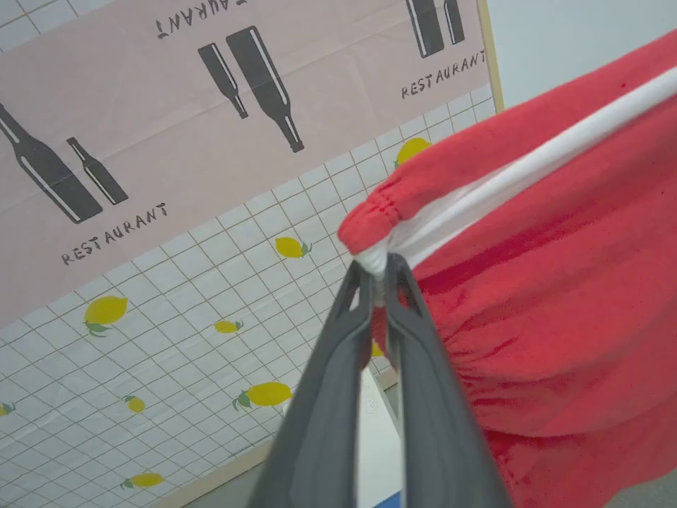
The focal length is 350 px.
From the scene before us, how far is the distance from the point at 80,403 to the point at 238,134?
1.897 ft

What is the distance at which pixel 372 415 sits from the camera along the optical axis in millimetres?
701

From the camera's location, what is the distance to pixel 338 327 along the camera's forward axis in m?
0.079

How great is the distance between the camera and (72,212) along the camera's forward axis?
0.514 meters

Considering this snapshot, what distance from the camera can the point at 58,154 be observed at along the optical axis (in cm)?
47.8

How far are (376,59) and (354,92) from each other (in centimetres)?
6.2

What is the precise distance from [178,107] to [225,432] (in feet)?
2.243

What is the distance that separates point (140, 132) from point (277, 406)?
621 mm

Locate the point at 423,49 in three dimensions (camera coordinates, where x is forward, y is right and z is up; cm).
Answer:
(53.7, 13.9, 33.5)

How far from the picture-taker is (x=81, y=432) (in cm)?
69.7

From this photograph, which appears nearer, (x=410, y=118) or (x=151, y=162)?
(x=151, y=162)

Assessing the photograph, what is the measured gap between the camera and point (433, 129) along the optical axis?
59.9cm

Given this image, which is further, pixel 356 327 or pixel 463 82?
pixel 463 82

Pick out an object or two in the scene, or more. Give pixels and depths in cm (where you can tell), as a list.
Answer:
- garment (622, 248)
- gathered elastic waistband (375, 212)
- panel (128, 141): 49.3 cm

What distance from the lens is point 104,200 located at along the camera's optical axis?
0.519 metres

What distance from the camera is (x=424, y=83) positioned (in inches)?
22.07

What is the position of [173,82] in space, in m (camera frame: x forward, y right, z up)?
(0.474, -0.223, 0.233)

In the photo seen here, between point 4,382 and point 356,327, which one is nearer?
point 356,327
